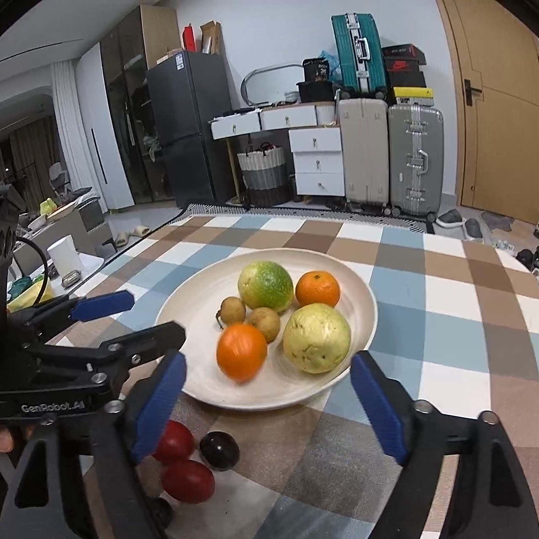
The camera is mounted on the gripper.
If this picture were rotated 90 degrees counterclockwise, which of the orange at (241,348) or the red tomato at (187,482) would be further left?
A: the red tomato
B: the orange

B

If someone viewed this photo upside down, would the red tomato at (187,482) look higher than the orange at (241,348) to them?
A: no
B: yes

B

